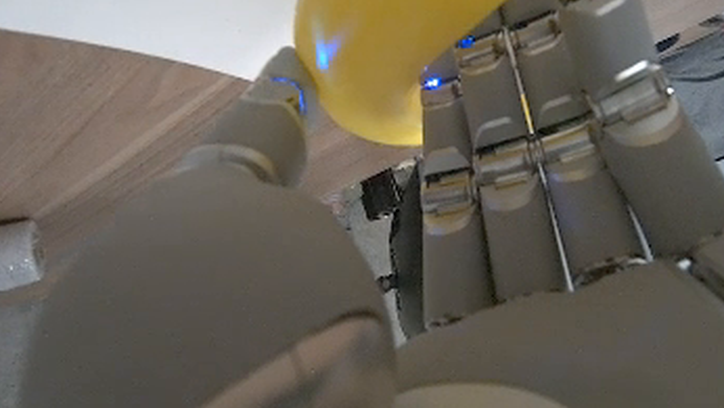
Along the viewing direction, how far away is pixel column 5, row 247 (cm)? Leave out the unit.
40.8
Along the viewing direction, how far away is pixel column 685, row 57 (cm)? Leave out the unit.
115.2
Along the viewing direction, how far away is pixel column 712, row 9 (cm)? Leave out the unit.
37.8
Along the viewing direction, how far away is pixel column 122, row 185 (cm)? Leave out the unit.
41.3
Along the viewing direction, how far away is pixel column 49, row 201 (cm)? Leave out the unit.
40.5
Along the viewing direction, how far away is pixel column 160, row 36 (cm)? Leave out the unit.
20.0
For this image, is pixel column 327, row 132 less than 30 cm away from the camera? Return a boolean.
False
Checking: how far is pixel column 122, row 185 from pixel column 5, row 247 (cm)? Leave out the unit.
9.5
